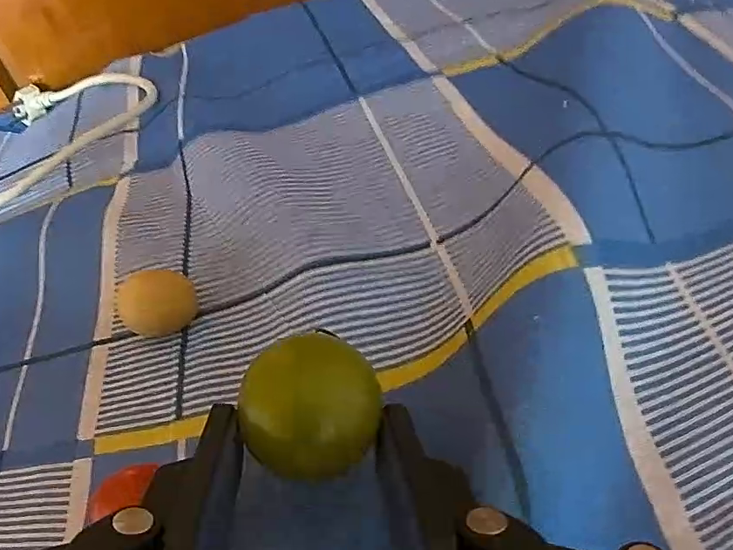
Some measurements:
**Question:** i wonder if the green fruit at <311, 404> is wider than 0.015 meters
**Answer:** Yes.

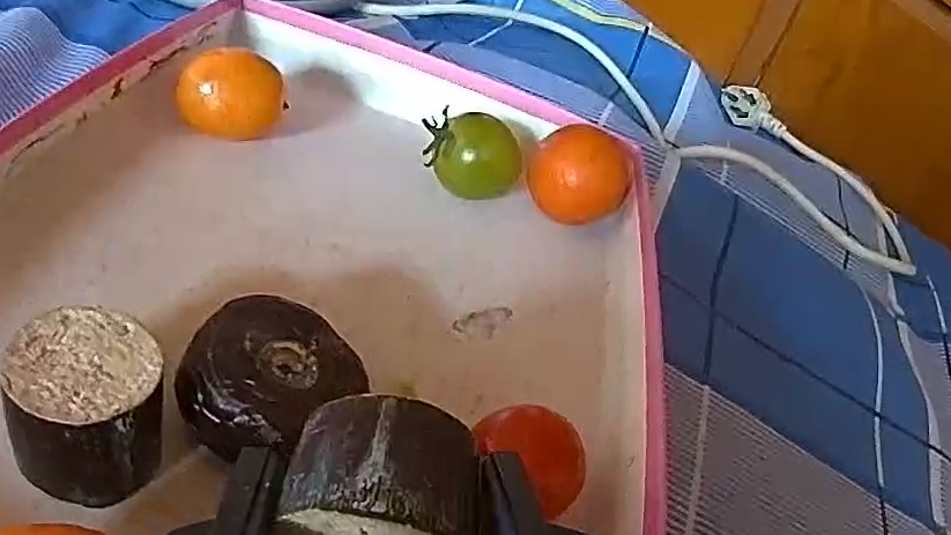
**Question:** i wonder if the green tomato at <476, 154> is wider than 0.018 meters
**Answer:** Yes.

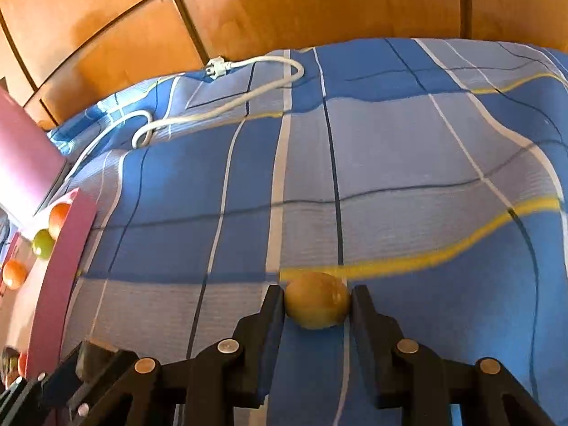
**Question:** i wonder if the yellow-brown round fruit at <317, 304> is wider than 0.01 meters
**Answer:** Yes.

